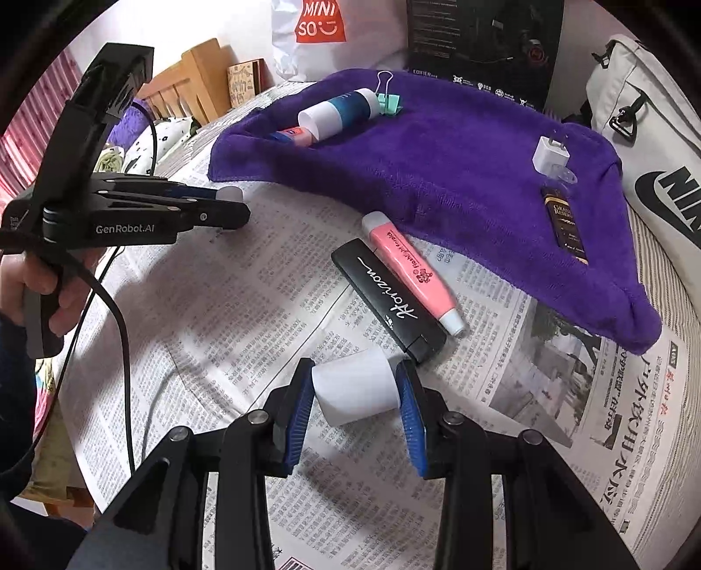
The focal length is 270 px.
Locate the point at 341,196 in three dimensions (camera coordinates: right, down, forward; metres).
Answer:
(-0.010, -0.071, 0.176)

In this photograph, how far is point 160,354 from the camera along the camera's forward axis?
0.455 feet

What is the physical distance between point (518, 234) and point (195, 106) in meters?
1.17

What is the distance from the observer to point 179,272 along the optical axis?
17.1 centimetres

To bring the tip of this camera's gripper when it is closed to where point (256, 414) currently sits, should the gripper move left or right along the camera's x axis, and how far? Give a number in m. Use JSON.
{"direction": "left", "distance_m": 0.034}

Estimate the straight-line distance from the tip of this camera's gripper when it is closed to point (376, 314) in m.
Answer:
0.03

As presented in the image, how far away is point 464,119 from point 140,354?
0.36 m

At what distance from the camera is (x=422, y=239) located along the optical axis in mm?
162

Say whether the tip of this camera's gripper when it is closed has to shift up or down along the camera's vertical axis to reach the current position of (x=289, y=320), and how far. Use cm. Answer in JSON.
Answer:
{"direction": "up", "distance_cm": 2.5}

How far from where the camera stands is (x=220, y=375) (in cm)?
13.1

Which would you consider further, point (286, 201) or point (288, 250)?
point (286, 201)

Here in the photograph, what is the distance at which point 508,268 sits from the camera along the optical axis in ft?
0.44

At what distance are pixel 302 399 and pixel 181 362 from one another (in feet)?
0.32

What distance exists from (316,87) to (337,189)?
0.603ft

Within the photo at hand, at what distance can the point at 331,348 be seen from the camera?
0.14 metres

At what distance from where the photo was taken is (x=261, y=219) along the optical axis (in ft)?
0.62

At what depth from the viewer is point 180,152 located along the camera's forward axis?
0.941 feet

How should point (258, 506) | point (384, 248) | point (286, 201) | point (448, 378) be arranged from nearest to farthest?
point (258, 506) → point (448, 378) → point (384, 248) → point (286, 201)

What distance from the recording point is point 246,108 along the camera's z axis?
32.0 cm

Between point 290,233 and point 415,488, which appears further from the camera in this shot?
point 290,233

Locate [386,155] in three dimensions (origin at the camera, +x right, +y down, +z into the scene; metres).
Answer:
(0.025, -0.120, 0.202)

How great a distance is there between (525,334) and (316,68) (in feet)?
1.47

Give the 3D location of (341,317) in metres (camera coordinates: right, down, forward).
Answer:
(-0.008, 0.010, 0.145)

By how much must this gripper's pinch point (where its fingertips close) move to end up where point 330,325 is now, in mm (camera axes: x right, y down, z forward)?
(-15, -22, 15)

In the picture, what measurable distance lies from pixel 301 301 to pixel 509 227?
120 mm

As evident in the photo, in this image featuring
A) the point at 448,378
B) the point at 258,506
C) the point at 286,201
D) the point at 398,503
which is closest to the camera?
the point at 258,506

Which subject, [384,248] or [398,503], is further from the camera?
[384,248]
